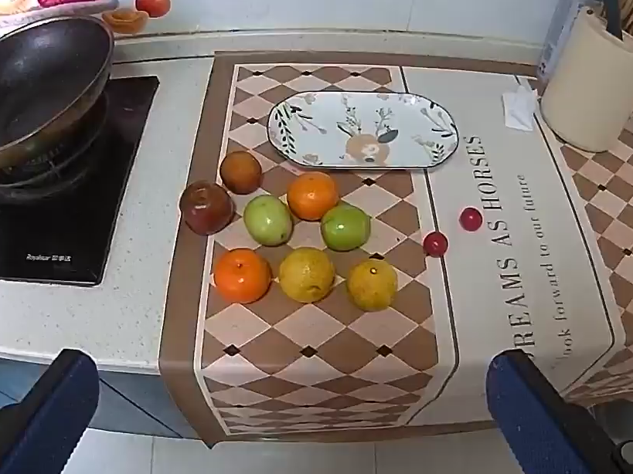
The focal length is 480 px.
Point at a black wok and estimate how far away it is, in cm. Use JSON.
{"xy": [22, 95], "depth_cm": 68.5}
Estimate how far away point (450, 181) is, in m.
0.65
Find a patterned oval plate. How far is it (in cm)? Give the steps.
Position in the image: (353, 130)
Edges: (267, 128), (456, 132)
Size in the image = √((456 - 267)² + (132 - 128)²) = 189 px
Real size ≈ 28.5 cm
Distance = focal length × real size / size in the image = 480 × 28.5 / 189 = 72.4 cm
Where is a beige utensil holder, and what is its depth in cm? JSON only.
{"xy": [602, 74], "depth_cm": 58.6}
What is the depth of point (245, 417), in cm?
62.0
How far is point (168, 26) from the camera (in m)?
0.80
